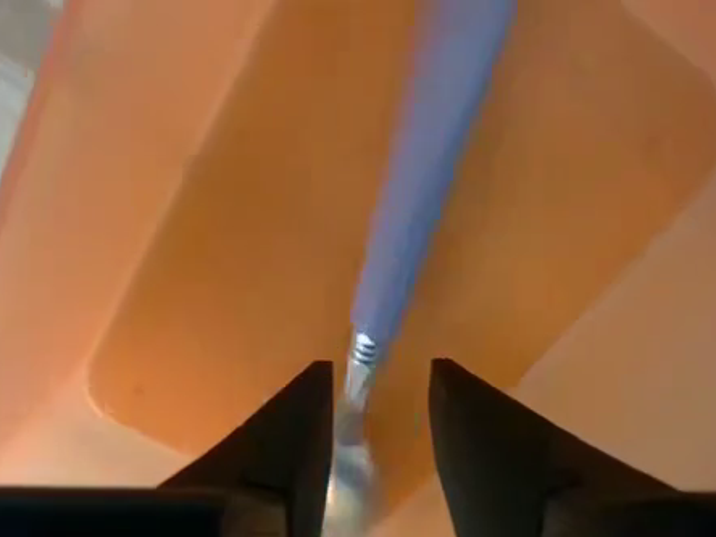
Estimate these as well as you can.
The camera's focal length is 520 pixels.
the lavender-handled silver spoon at (421, 194) from gripper fingertips (mm) = 48
the flat orange tray at (595, 226) gripper-relative location (mm; count right and down and forward as positive) = (+53, -27, +31)
